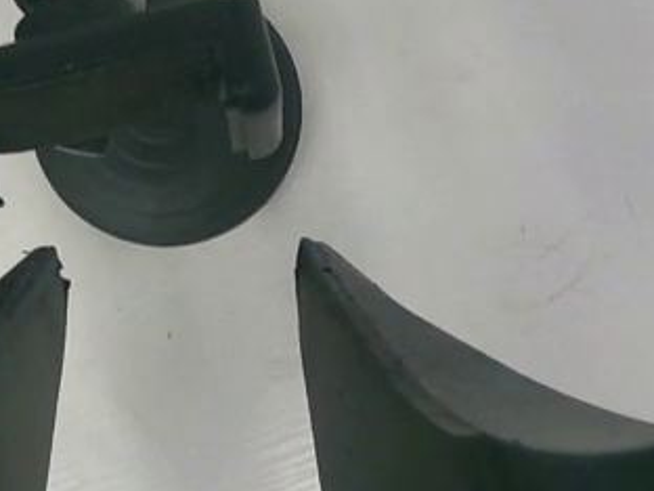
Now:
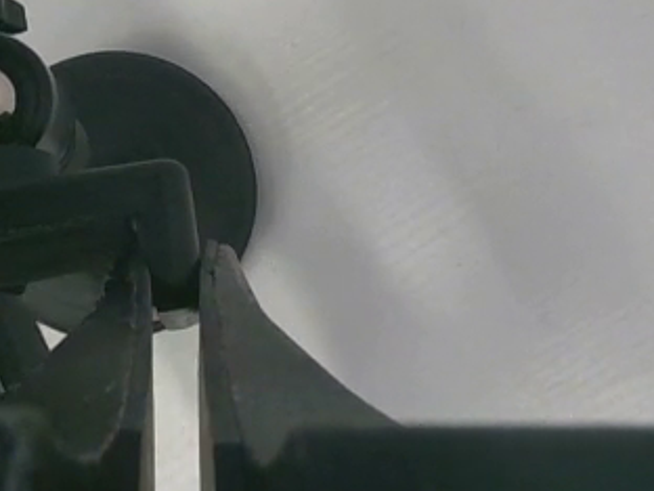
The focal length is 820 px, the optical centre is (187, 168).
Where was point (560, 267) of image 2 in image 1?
[414, 192]
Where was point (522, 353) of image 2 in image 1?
[372, 261]
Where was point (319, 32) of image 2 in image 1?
out of view
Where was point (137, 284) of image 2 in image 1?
on the gripper
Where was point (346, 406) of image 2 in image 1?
on the gripper
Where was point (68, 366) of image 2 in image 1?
on the gripper
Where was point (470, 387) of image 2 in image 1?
hidden
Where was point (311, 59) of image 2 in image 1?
out of view
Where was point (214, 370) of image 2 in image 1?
on the gripper
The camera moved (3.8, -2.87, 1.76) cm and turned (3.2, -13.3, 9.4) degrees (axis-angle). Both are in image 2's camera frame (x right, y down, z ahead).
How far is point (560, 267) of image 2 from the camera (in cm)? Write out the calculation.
Same point in image 1: (414, 192)
Lens distortion: small
Without the rotation = (414, 192) rotated by (-3.2, 13.3, -9.4) degrees = (642, 185)
Disparity in x = 642 - 560 = 82 px
Pixels from centre = 642 - 187 = 455 px
Depth = (focal length * move right - pixels from centre * move ahead) / disparity = (820 * 3.8 - 455 * 1.76) / 82 = (3116 - 800.8) / 82 = 2315.2 / 82 = 28.2 cm
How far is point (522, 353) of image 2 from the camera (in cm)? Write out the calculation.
Same point in image 1: (372, 261)
Lens distortion: small
Without the rotation = (372, 261) rotated by (-3.2, 13.3, -9.4) degrees = (607, 267)
Disparity in y = 267 - 353 = -86 px
Pixels from centre = 267 - 168 = 99 px
Depth = (focal length * move down - pixels from centre * move ahead) / disparity = (820 * (-2.87) - 99 * 1.76) / (-86) = (-2353.4 - 174.24) / (-86) = -2527.64 / (-86) = 29.4 cm
